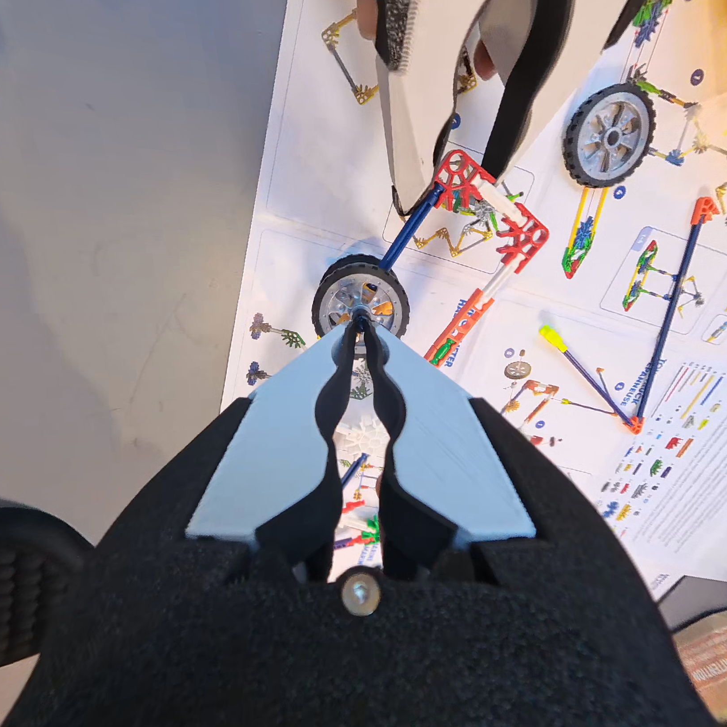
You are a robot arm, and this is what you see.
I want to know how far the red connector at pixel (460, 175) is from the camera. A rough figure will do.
The red connector at pixel (460, 175) sits about 0.15 m away.
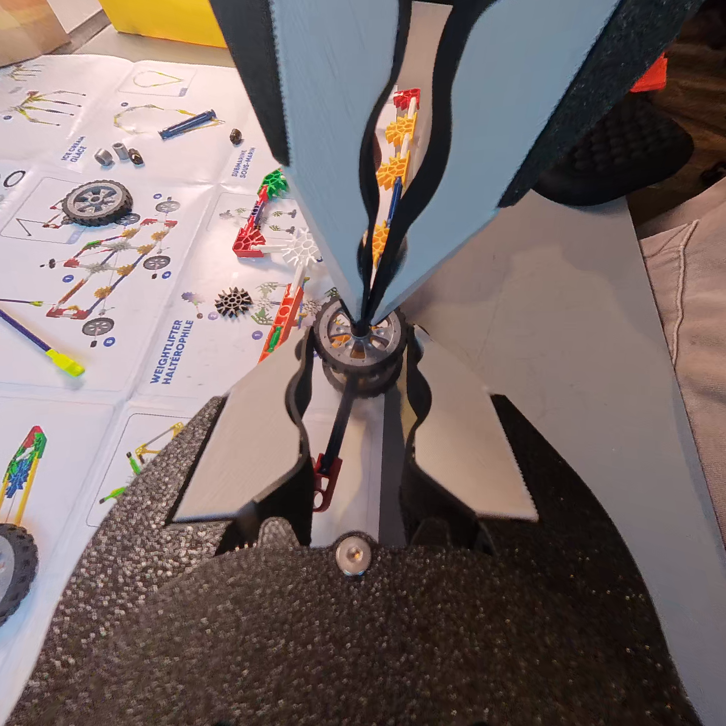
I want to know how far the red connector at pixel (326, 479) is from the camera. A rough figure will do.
The red connector at pixel (326, 479) sits about 0.13 m away.
